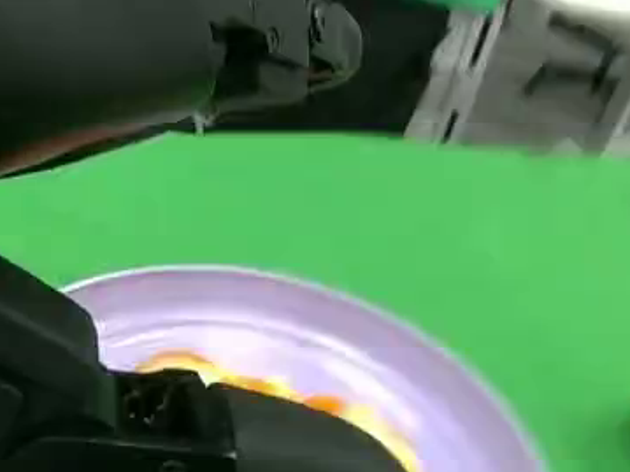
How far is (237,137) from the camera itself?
0.50 m

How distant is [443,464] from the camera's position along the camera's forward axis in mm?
248

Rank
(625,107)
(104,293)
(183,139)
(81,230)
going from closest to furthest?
1. (104,293)
2. (81,230)
3. (183,139)
4. (625,107)

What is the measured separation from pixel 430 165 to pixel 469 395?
281 millimetres

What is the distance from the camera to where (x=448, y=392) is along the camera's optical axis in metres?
0.27

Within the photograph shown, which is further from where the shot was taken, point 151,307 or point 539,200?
point 539,200

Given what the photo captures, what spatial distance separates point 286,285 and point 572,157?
390mm

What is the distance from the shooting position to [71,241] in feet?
1.10

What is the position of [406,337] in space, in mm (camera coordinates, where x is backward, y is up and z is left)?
(-280, -41, -36)

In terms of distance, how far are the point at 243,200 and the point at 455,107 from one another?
69.2 cm

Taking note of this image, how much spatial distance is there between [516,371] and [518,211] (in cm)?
18.0

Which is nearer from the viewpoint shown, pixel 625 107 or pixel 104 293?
pixel 104 293

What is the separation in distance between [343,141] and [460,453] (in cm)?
31.9

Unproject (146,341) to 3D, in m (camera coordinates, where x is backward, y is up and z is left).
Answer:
(-0.274, -0.043, 0.068)

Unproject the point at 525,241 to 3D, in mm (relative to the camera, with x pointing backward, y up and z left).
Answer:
(-437, -4, -126)

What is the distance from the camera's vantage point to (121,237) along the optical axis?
0.35 meters

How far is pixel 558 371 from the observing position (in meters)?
0.33

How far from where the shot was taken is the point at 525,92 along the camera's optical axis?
3280 millimetres

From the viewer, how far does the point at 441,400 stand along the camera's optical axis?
26.5cm

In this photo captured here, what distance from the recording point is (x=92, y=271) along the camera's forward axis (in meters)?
0.32

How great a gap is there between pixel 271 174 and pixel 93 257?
154 mm

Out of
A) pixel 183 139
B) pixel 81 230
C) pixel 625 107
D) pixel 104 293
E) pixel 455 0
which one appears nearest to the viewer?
pixel 104 293

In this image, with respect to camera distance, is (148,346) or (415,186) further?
(415,186)
